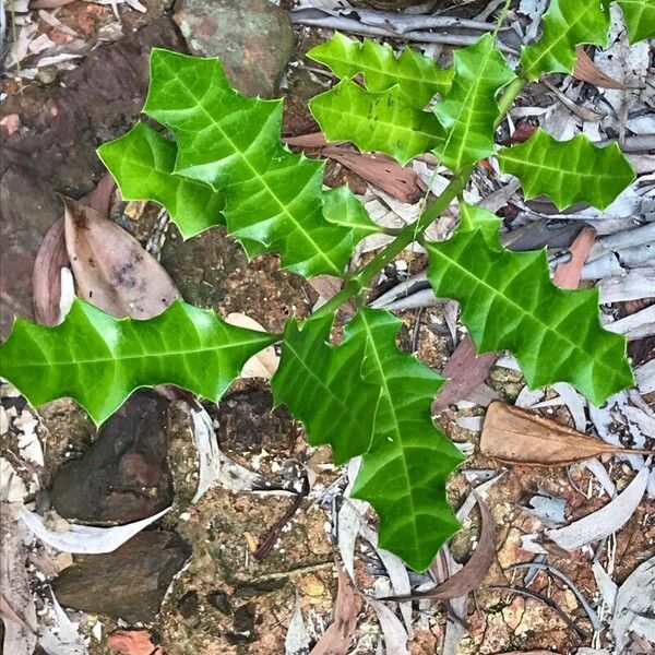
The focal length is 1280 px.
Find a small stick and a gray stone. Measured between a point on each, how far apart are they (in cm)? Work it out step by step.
Small stick: at (282, 522), depth ~ 39.7 cm
Gray stone: at (124, 578), depth ~ 39.0 cm
Offset across the image ~ 5.0 cm
Depth offset = 39.7 - 39.0 = 0.7 cm
Total distance = sqrt(offset across the image**2 + depth offset**2) = sqrt(5.0**2 + 0.7**2) = 5.0 cm
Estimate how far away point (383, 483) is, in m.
0.316
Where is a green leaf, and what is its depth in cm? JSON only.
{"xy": [403, 447], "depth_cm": 31.6}
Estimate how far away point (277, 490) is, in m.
0.396
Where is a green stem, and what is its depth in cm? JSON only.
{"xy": [417, 226], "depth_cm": 33.8}
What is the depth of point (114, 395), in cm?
30.7
